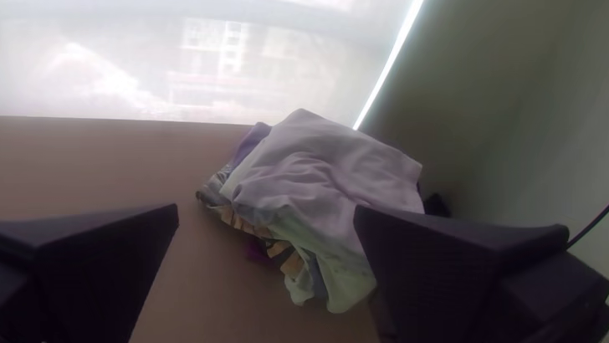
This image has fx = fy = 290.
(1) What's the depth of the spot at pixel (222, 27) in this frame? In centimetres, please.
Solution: 63.4
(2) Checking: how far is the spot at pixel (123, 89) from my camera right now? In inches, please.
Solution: 26.8
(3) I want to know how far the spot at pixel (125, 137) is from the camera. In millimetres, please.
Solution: 470
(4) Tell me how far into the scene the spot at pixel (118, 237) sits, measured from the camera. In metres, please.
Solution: 0.062
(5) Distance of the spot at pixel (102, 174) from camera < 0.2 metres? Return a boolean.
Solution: false
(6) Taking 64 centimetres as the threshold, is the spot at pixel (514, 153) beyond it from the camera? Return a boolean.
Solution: true
